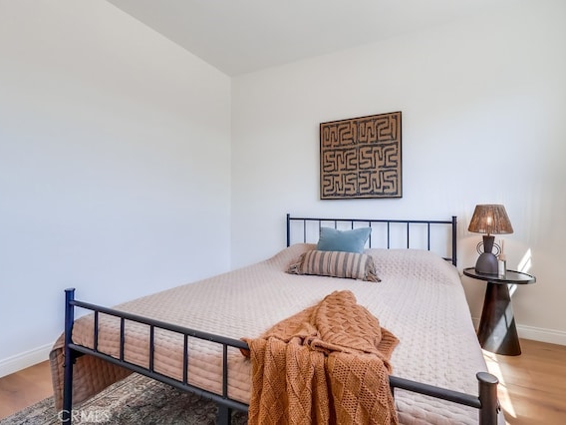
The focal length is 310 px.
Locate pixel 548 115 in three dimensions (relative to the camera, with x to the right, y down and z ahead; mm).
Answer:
(1998, -731, 2309)

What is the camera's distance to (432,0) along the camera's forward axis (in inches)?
92.6

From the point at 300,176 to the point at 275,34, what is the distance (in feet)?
4.41

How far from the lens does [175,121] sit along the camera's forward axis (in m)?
3.09

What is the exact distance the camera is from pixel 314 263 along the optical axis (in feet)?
7.72

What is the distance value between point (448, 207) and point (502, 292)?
2.54 ft

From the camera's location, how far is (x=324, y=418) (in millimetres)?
810

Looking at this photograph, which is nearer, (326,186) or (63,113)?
(63,113)

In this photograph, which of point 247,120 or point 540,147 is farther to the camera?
point 247,120

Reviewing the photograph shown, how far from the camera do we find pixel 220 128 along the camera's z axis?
3641mm

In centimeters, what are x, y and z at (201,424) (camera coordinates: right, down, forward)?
(-39, 103, 152)

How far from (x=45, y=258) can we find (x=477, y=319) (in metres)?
3.29

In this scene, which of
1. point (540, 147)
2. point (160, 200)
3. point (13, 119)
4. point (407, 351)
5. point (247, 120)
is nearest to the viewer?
point (407, 351)

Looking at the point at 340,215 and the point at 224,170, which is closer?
the point at 340,215

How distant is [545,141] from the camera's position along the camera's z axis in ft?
7.59

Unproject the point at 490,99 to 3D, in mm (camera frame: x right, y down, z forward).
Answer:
(1677, -912, 2484)

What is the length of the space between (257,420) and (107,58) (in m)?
2.75

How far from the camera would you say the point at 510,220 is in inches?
95.7

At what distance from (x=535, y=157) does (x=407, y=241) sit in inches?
45.3

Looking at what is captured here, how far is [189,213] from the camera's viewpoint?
10.7 ft

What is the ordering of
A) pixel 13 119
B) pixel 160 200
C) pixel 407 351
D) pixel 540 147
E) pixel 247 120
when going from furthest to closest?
pixel 247 120 > pixel 160 200 > pixel 540 147 > pixel 13 119 > pixel 407 351

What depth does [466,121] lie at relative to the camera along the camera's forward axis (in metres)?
2.56

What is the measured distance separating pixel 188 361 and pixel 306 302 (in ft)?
2.21
